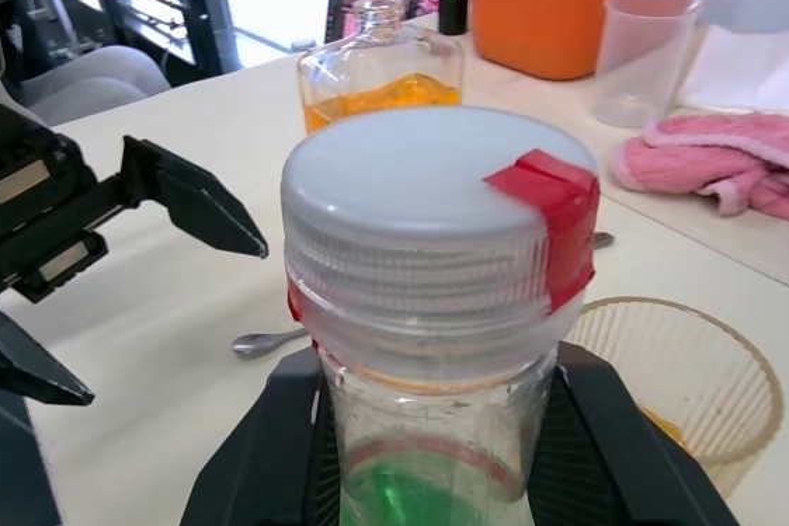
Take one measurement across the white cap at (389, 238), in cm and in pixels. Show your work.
Real size ~ 2.9 cm
Edges: (286, 227), (547, 255)
Size in the image = sqrt((547 - 286)**2 + (255 - 227)**2) = 262 px
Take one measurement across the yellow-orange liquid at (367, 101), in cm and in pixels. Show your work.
Real size ~ 8.6 cm
Edges: (305, 114), (450, 85)
Size in the image = sqrt((450 - 305)**2 + (114 - 85)**2) = 148 px
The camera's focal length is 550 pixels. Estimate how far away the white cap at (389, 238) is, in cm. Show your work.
Depth = focal length * real size / size in the image = 550 * 2.9 / 262 = 6.1 cm
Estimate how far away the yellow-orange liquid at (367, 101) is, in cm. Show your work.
Depth = focal length * real size / size in the image = 550 * 8.6 / 148 = 32.0 cm
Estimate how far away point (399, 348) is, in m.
0.061
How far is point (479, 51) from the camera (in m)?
0.612
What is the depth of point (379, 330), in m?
0.060
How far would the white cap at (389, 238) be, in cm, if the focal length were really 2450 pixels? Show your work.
Depth = focal length * real size / size in the image = 2450 * 2.9 / 262 = 27.1 cm
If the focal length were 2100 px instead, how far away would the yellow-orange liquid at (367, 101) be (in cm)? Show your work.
Depth = focal length * real size / size in the image = 2100 * 8.6 / 148 = 122.0 cm
